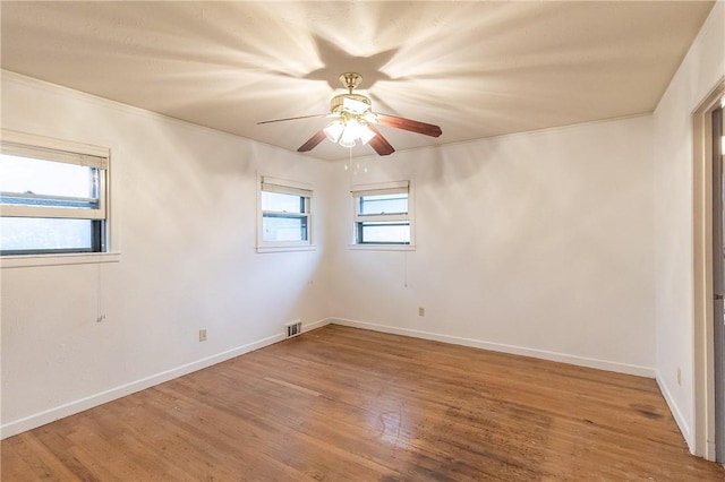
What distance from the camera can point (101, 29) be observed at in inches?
75.7

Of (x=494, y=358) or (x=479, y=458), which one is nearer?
(x=479, y=458)

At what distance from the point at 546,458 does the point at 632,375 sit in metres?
1.89

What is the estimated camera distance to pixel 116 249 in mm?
2939

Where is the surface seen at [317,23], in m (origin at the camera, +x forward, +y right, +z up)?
(1.88, -0.24, 1.16)

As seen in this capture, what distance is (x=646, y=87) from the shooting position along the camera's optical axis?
2.70 meters

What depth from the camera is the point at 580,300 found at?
359 centimetres

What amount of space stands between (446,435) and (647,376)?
2288 millimetres

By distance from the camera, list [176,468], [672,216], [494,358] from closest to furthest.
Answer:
[176,468] → [672,216] → [494,358]

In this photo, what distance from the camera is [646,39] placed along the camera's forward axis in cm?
202

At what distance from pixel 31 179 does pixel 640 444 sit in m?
4.53

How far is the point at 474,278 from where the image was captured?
164 inches

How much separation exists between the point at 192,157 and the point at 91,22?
1720 millimetres

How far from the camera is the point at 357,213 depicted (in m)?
5.12

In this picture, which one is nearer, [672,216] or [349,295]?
[672,216]

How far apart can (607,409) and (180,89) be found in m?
4.10

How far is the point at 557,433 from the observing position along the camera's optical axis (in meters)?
2.37

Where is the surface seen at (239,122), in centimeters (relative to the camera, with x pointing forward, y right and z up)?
(350, -122, 118)

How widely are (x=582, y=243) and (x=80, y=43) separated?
14.2 ft

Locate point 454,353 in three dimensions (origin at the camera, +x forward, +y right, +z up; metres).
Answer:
(3.97, 1.04, -1.27)

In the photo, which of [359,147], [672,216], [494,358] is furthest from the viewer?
[359,147]

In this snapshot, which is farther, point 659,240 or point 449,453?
point 659,240

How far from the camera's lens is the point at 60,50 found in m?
2.12
